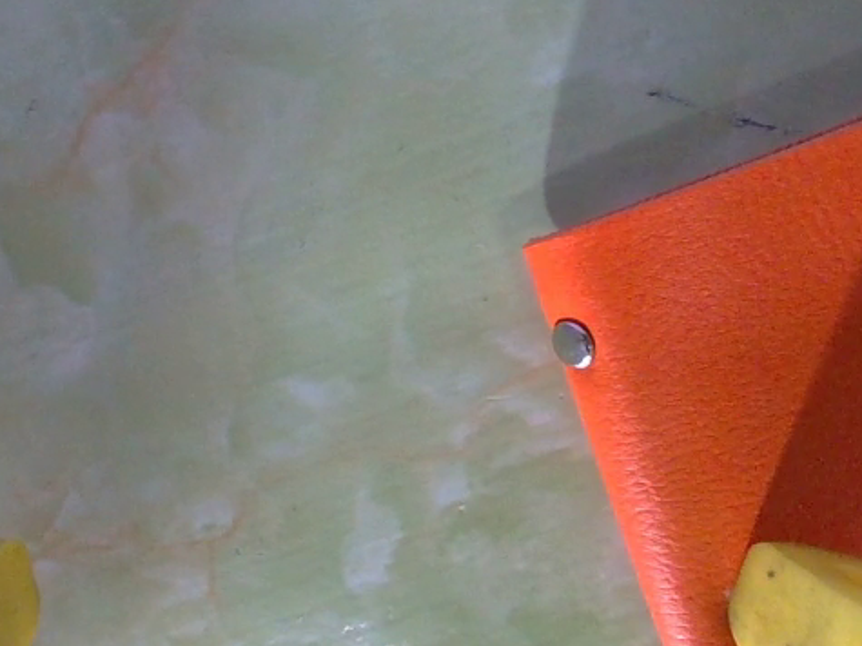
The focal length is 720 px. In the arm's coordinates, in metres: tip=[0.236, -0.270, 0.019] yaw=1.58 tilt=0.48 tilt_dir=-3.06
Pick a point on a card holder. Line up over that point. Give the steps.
Card holder: at (743, 421)
Spot straight below the gripper: (388, 515)
Offset right in the image ≈ 0.044 m
Offset up in the image ≈ 0.017 m
Image right, in the arm's axes = (cos(yaw), sin(yaw)) = (cos(1.58), sin(1.58)) = (-0.009, 1.000)
Image up, in the arm's axes = (-sin(yaw), cos(yaw)) = (-1.000, -0.009)
Move = offset right × image right + offset up × image up = 0.044 × (-0.009, 1.000) + 0.017 × (-1.000, -0.009) = (-0.017, 0.044) m
New position = tip + move = (0.236, -0.270) + (-0.017, 0.044) = (0.219, -0.226) m
Length of the move = √((-0.017)² + 0.044²) = 0.047 m
Lined up already (within 0.02 m)? 0.047 ≥ 0.02, so no
